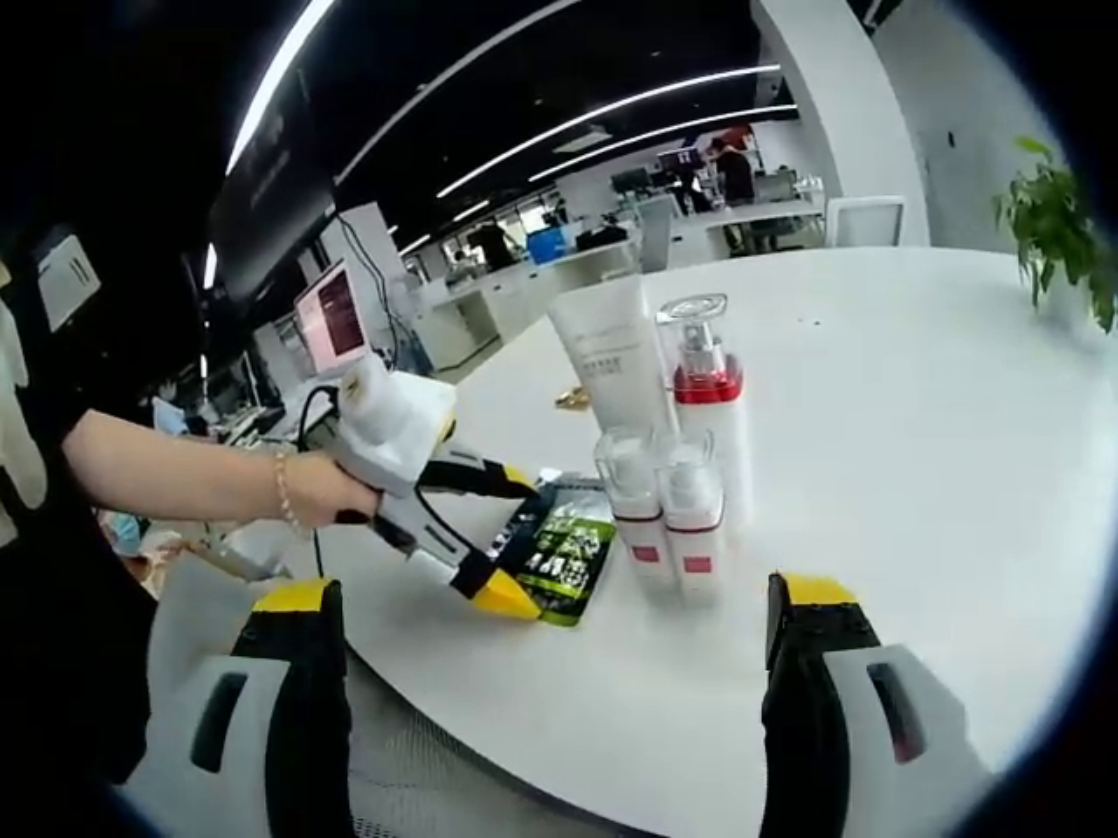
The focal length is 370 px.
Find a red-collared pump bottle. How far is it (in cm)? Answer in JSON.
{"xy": [708, 379], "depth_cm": 18.0}
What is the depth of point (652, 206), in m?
2.802
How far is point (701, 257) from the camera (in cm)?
206.9
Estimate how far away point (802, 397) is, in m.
0.327
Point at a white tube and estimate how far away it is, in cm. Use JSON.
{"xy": [603, 323], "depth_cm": 20.2}
